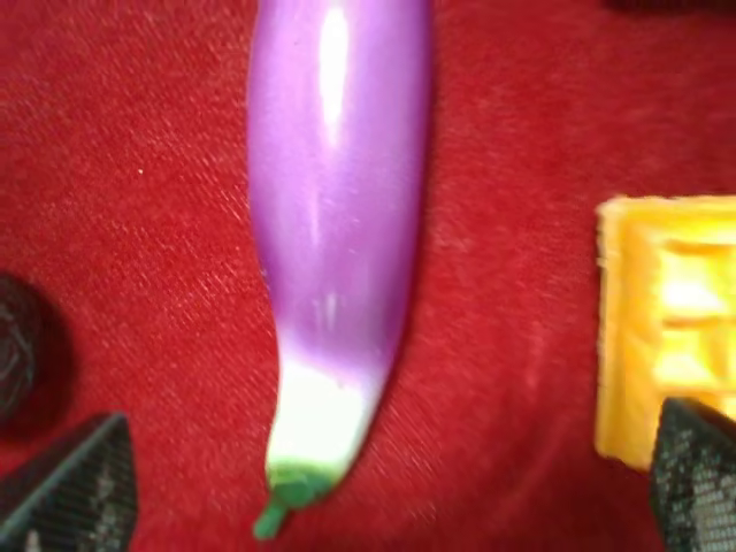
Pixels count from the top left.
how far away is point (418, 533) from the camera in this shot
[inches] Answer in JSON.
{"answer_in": 10.2}
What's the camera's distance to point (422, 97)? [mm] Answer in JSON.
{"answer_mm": 192}
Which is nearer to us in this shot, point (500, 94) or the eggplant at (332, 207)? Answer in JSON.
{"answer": "eggplant at (332, 207)"}
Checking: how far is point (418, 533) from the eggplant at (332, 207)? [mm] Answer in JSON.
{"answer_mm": 137}
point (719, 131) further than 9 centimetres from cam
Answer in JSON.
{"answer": true}
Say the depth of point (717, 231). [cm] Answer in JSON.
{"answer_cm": 19.8}
